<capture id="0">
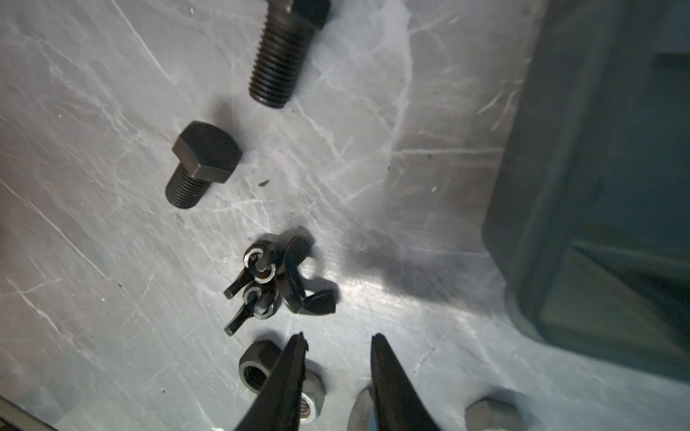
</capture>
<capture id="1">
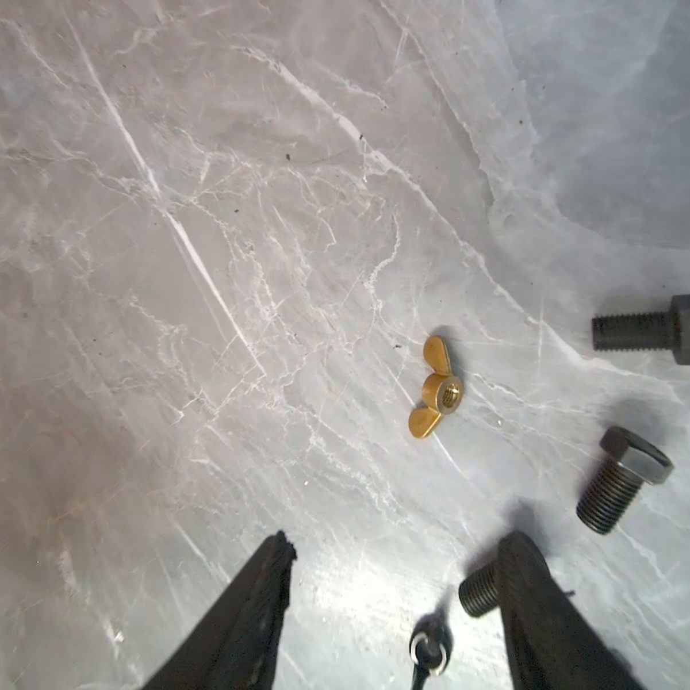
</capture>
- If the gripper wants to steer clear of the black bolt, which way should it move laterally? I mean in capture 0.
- right
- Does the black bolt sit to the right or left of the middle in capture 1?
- right
